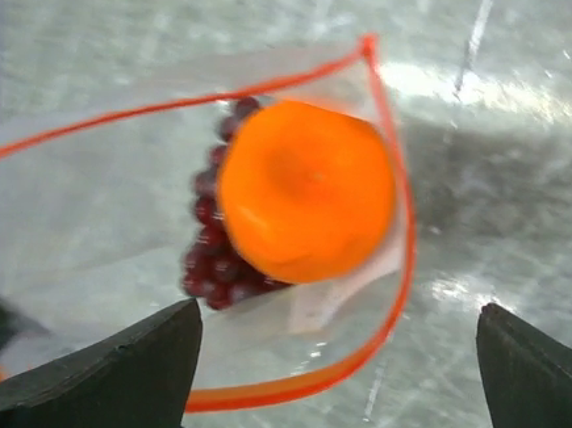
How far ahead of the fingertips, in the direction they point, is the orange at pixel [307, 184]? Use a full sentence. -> The approach depth from the fingertips to the orange at pixel [307, 184] is about 8.0 centimetres.
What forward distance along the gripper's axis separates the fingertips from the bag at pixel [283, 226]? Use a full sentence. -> The forward offset of the bag at pixel [283, 226] from the gripper's fingertips along the gripper's pointing direction is 6.2 centimetres.
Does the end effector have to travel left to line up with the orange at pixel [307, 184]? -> yep
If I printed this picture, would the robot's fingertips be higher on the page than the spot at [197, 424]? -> Yep.
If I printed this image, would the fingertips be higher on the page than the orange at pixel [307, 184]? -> Nope.
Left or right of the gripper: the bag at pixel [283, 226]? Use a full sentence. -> For alignment with the bag at pixel [283, 226], the direction of travel is left.
